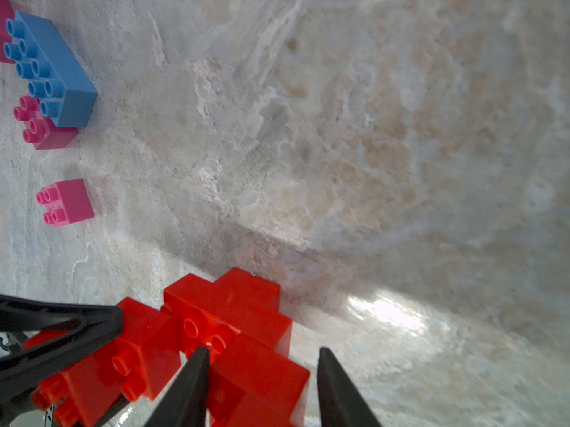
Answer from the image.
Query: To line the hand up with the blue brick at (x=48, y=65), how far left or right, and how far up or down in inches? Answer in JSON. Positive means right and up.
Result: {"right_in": -5.5, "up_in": 3.7}
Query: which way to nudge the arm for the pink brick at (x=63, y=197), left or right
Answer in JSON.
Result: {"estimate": "left"}
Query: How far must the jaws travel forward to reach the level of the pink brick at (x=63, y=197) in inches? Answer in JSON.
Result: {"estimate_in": 4.7}
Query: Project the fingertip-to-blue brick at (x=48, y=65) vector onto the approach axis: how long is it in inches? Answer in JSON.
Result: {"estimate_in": 4.8}
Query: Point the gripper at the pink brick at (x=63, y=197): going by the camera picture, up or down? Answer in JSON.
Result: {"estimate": "up"}
